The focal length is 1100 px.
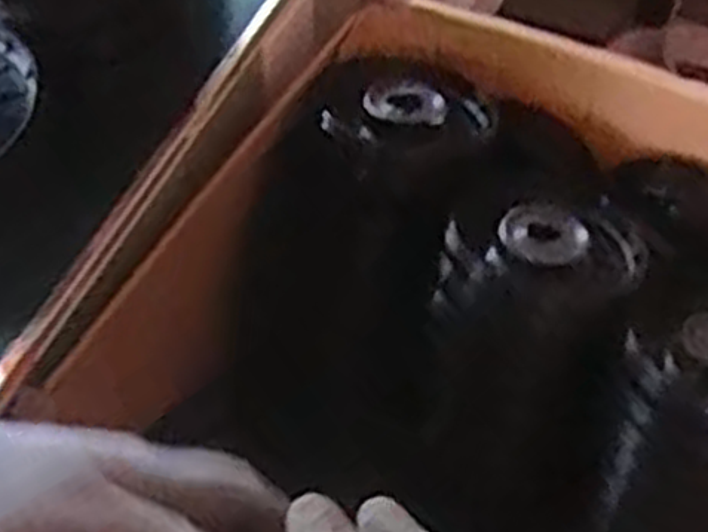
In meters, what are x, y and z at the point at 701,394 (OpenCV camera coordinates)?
(0.229, 0.085, 0.739)

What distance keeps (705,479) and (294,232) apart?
1.058 ft

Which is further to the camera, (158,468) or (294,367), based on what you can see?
(294,367)

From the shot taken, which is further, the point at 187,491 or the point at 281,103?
the point at 281,103

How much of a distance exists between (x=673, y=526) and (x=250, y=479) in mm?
451

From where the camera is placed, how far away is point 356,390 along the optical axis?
0.758 metres

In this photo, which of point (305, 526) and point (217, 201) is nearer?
point (305, 526)

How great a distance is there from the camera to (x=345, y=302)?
0.771 meters

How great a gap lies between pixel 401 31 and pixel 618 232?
218mm

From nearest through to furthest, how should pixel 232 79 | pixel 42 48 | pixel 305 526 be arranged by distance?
pixel 305 526, pixel 42 48, pixel 232 79

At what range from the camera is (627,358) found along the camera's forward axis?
2.450 ft

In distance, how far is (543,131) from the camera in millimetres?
787

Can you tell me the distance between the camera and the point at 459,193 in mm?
782

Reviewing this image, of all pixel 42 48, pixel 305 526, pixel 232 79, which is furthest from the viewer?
pixel 232 79

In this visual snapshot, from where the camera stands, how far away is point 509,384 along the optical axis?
0.755 m

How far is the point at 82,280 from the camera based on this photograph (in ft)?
2.093

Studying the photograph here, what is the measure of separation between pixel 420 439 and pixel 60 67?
0.342 m

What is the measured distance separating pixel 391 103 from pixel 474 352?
192 millimetres

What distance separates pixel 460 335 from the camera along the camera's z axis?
0.760 metres

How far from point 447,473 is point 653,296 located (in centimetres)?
19.3

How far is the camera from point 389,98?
0.805 meters

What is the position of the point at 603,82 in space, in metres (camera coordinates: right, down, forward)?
(0.185, -0.137, 0.823)

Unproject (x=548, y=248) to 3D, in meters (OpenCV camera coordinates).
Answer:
(0.133, -0.012, 0.758)
